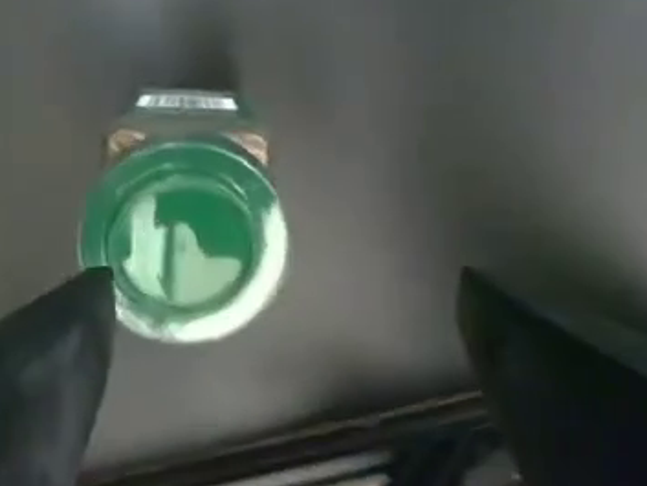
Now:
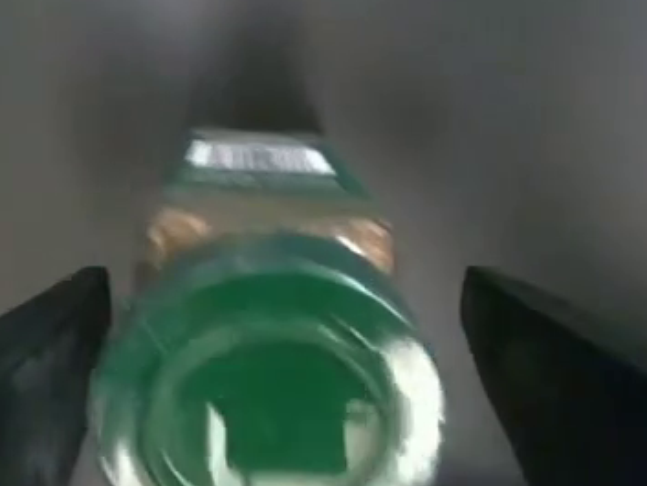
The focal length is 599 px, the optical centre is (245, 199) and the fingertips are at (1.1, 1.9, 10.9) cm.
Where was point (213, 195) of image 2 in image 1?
[151, 120]
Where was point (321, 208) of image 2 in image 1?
[222, 125]
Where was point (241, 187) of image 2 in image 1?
[169, 116]
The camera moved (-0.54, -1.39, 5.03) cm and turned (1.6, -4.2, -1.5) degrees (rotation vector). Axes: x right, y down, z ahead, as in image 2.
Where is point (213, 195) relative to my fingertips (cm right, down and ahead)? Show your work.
In image 1: (151, 120)
Lens distortion: small
Corrected for the turn = (151, 120) rotated by (-1.6, 4.2, 1.5) degrees = (198, 136)
Parallax in y = 136 - 195 = -59 px
Pixels from centre = 136 - 199 = -63 px
Depth = (focal length * move down - pixels from centre * move ahead) / parallax = (599 * (-1.39) - (-63) * 5.03) / (-59) = (-832.61 - (-316.89)) / (-59) = -515.72 / (-59) = 8.7 cm
Right of the camera = (x - centre x) * depth / focal length = (213 - 245) * 8.7 / 599 = -0.5 cm
Down from the camera = (y - centre y) * depth / focal length = (195 - 199) * 8.7 / 599 = -0.1 cm
From the fingertips = (right, down, depth) - fingertips = (-0.5, -0.1, 8.7) - (1.1, 1.9, 10.9) = (-1.6, -2.0, -2.2) cm
If I closed now, would that point be between the fingertips? no
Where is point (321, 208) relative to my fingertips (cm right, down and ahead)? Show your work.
In image 1: (222, 125)
Lens distortion: small
Corrected for the turn = (222, 125) rotated by (-1.6, 4.2, 1.5) degrees = (268, 142)
Parallax in y = 142 - 208 = -66 px
Pixels from centre = 142 - 199 = -57 px
Depth = (focal length * move down - pixels from centre * move ahead) / parallax = (599 * (-1.39) - (-57) * 5.03) / (-66) = (-832.61 - (-286.71)) / (-66) = -545.9 / (-66) = 8.3 cm
Right of the camera = (x - centre x) * depth / focal length = (321 - 245) * 8.3 / 599 = 1.1 cm
Down from the camera = (y - centre y) * depth / focal length = (208 - 199) * 8.3 / 599 = 0.1 cm
From the fingertips = (right, down, depth) - fingertips = (1.1, 0.1, 8.3) - (1.1, 1.9, 10.9) = (0.0, -1.8, -2.6) cm
If I closed now, would that point be between the fingertips? no
